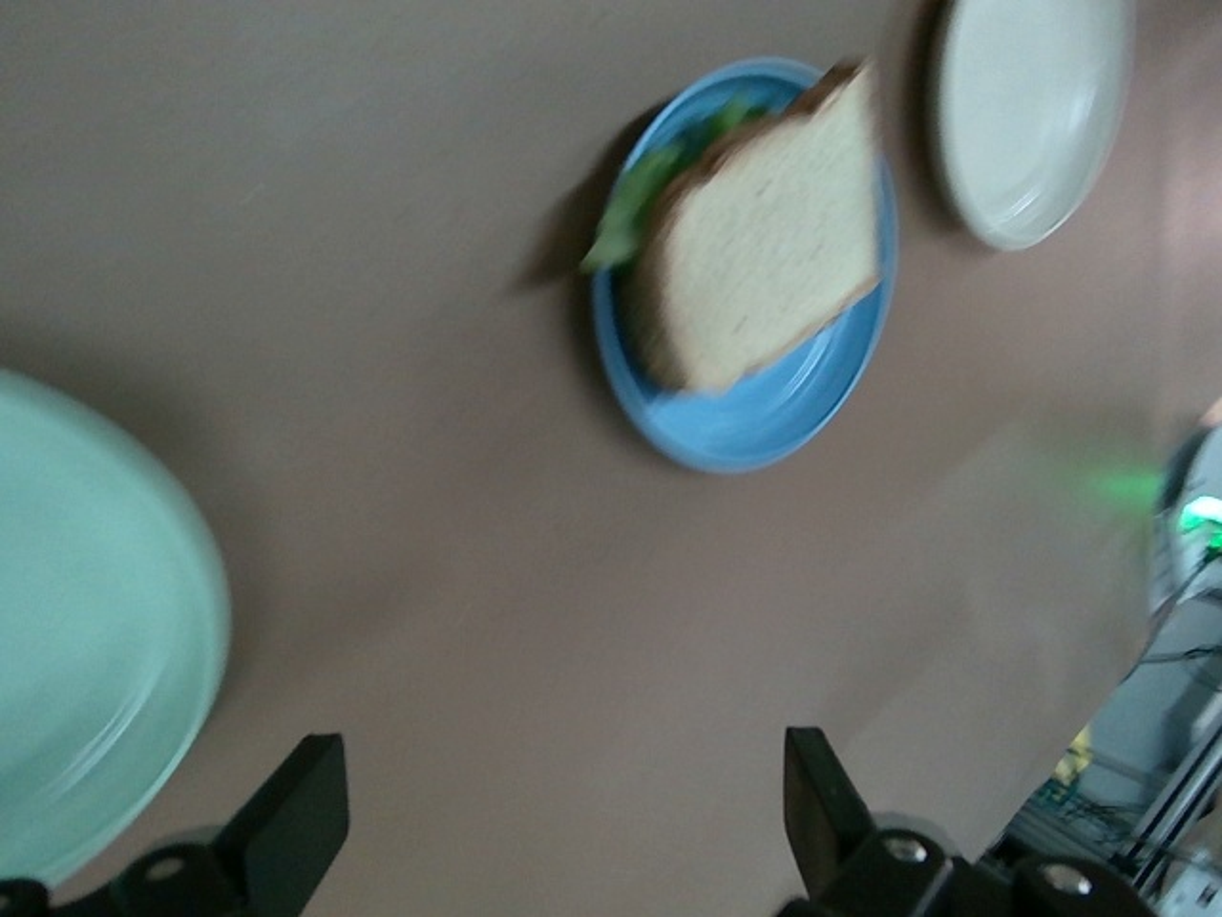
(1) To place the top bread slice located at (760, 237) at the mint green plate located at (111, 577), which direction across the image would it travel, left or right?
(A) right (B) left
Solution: (B)
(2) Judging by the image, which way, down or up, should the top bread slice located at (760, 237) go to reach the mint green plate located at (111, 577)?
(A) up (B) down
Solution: (B)
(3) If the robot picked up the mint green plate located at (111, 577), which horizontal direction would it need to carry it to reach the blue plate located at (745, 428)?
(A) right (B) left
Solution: (A)
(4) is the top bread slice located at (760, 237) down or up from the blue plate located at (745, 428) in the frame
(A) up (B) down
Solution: (A)
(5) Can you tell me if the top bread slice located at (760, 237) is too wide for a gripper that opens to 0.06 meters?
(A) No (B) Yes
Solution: (B)
